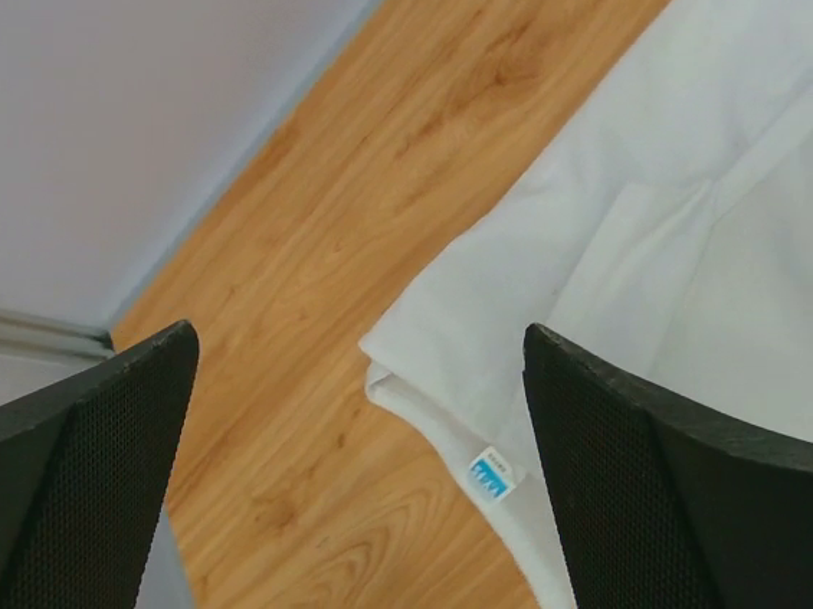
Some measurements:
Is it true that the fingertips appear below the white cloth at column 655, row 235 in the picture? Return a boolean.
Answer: True
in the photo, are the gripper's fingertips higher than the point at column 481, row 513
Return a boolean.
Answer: True
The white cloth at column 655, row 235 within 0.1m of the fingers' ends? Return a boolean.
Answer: False
